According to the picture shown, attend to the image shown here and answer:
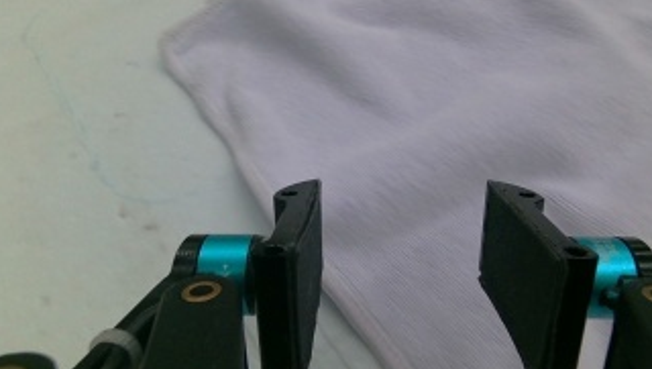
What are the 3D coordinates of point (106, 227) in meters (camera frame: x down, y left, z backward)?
(0.016, 0.082, -0.173)

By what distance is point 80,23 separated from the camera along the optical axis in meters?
0.252

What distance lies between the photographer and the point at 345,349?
0.138m

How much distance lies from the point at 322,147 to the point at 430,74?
6.5 centimetres

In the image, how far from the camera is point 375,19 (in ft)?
0.758

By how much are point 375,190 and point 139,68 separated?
13.6 centimetres

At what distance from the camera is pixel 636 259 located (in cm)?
7.3

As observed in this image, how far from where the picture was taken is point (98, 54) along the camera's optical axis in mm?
235

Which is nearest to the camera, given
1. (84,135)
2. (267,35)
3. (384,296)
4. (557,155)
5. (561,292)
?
(561,292)

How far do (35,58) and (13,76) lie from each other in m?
0.015

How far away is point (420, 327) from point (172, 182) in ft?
0.366

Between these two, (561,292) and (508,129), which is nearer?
(561,292)

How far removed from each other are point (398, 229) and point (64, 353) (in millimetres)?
118

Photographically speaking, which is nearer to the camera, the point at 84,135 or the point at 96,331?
the point at 96,331

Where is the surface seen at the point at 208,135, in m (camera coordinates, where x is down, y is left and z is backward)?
(-0.021, 0.050, -0.195)

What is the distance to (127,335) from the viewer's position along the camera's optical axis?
0.225 ft

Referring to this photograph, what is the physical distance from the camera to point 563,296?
0.229 feet

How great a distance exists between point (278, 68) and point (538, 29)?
131 millimetres

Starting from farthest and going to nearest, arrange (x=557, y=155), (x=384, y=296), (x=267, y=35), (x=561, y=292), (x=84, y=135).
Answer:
(x=267, y=35)
(x=84, y=135)
(x=557, y=155)
(x=384, y=296)
(x=561, y=292)

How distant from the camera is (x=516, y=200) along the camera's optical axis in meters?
0.090

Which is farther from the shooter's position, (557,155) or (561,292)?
(557,155)

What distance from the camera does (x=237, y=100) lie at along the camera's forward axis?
0.674 feet

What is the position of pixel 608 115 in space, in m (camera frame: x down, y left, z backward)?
(-0.030, -0.121, -0.181)
